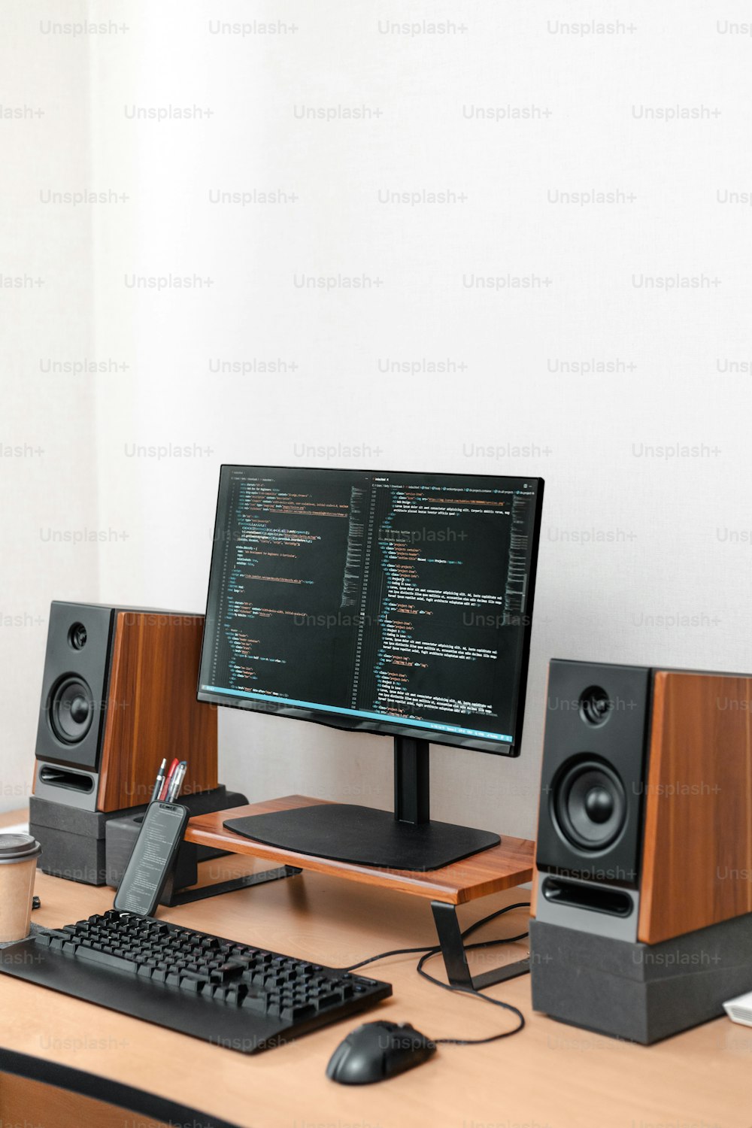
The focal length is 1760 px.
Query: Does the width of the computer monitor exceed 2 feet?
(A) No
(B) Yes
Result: A
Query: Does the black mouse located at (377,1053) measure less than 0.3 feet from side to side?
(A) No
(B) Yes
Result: B
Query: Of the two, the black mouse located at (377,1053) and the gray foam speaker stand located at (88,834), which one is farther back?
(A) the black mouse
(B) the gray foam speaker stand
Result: B
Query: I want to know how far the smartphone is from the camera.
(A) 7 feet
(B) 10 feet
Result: A
